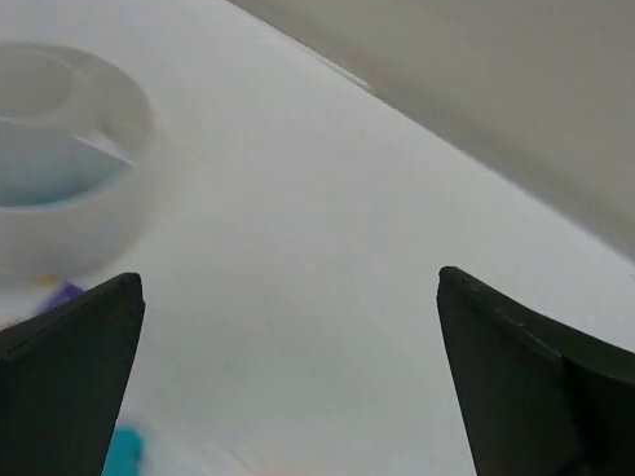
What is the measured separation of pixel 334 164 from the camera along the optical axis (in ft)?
1.579

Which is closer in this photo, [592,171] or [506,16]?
[506,16]

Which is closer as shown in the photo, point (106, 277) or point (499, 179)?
point (106, 277)

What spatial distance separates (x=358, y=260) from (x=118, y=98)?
222 millimetres

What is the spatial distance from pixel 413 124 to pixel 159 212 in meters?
0.290

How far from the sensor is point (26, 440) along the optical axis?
8.7cm

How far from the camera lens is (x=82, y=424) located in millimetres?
108

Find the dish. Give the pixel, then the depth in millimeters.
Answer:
[21, 154], 296 millimeters

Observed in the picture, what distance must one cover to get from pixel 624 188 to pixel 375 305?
311 millimetres

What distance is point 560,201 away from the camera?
544 millimetres

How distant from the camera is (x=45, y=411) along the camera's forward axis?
9.3 centimetres

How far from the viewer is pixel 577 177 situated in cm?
54.1

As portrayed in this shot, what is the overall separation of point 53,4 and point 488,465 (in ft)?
1.899

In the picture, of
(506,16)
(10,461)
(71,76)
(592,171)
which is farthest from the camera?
(592,171)

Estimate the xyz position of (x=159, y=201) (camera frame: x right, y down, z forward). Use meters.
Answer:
(-0.126, -0.030, 0.406)

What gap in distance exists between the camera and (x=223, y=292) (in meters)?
0.375

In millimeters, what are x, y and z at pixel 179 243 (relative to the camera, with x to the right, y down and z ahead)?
(-106, 4, 389)

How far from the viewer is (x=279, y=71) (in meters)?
0.540
